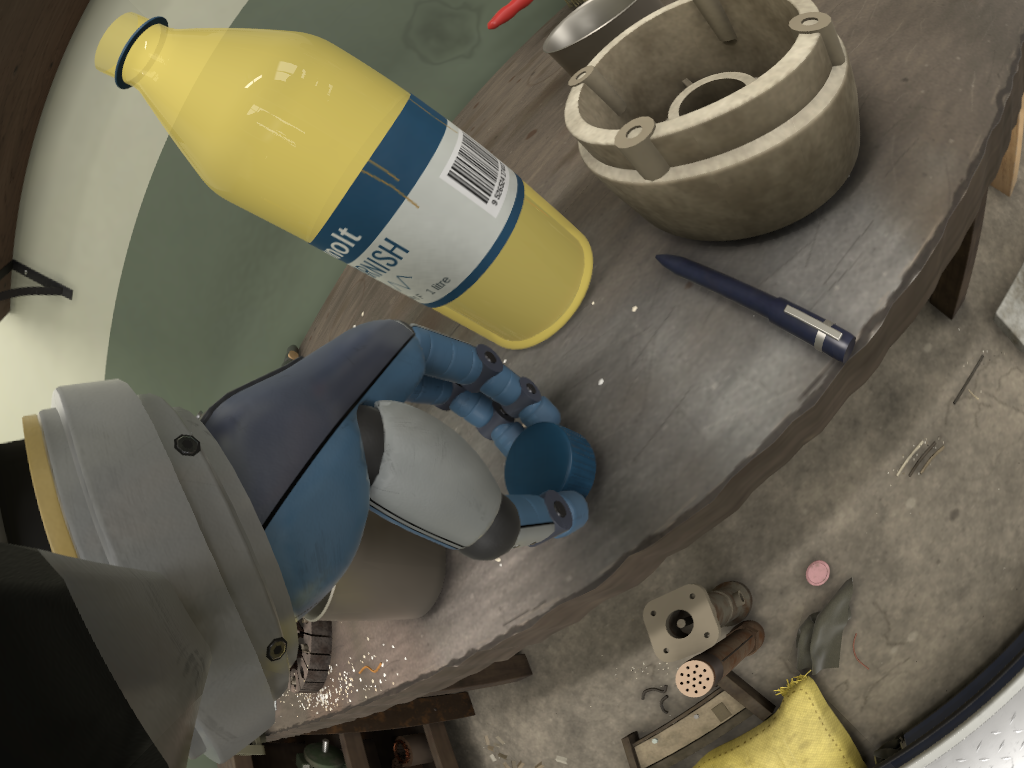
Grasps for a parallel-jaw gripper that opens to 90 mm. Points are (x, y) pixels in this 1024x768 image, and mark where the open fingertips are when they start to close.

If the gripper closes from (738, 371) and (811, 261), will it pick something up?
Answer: Yes

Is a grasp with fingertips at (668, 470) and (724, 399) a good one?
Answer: No

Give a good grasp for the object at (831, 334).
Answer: [[720, 331], [762, 266]]

